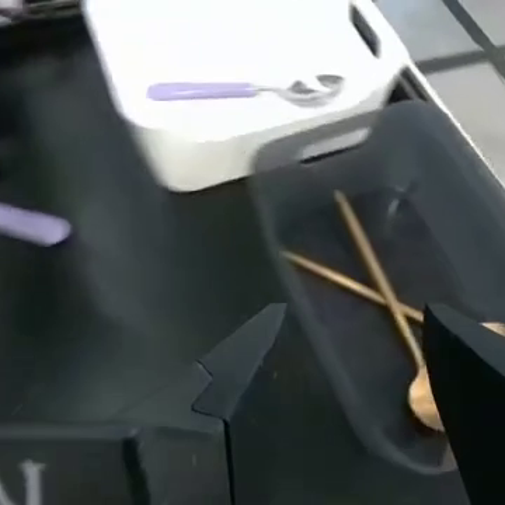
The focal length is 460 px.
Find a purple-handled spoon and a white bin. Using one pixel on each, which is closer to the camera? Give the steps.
Purple-handled spoon: pixel (244, 90), depth ≈ 38.6 cm
White bin: pixel (229, 133), depth ≈ 30.5 cm
Comparison: 30.5 < 38.6
Closer to the camera: white bin
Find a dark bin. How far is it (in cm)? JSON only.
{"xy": [494, 267], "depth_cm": 31.9}
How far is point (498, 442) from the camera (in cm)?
7.3
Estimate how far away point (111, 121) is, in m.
0.370
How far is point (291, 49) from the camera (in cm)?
40.3
